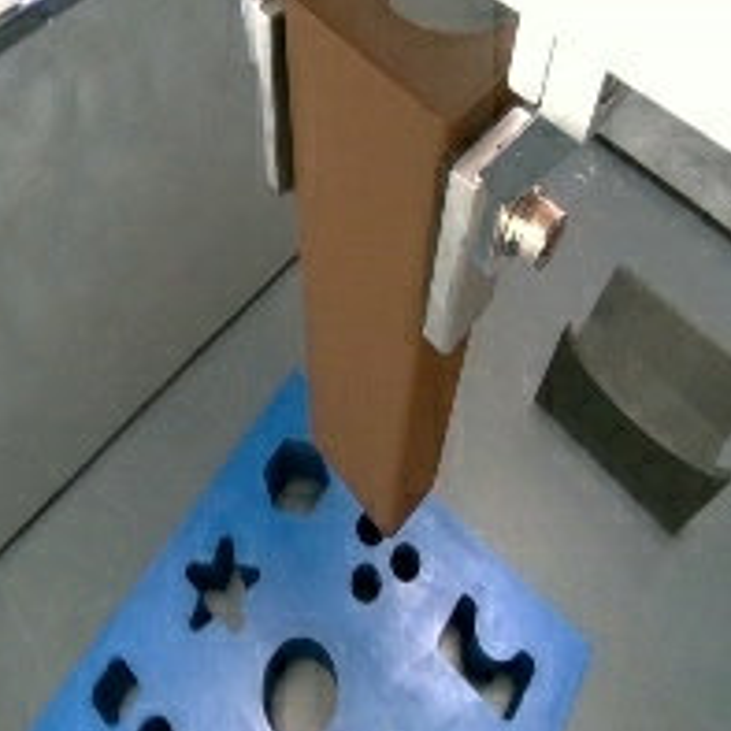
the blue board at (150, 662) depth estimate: 13.0 in
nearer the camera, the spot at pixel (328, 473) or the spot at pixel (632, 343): the spot at pixel (328, 473)
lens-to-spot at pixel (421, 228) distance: 5.0 in
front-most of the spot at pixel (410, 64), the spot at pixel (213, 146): the spot at pixel (410, 64)
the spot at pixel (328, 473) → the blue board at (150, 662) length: 5.6 in
